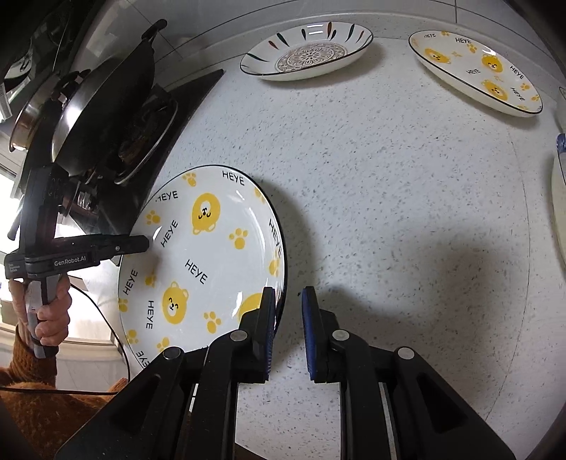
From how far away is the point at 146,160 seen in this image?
0.922 feet

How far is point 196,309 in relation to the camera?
0.540 ft

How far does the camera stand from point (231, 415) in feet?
0.15

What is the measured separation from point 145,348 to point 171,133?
0.30 metres

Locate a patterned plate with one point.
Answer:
(307, 49)

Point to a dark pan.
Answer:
(105, 102)

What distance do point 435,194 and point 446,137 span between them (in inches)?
2.43

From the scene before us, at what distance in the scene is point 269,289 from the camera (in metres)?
0.12

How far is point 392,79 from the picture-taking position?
0.536ft

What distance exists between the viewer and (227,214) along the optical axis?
6.73 inches

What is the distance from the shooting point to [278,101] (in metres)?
0.21

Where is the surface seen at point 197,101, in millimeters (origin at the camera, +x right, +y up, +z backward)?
(-141, 222, -286)

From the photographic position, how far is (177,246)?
0.637 ft

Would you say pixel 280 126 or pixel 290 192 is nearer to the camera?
pixel 290 192

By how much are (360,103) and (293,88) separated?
0.09 metres

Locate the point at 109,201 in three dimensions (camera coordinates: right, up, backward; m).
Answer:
(-0.321, 0.064, -0.300)

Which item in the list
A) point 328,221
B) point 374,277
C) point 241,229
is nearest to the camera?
point 374,277

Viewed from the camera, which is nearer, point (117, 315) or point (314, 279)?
point (314, 279)

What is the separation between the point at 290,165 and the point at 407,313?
137mm
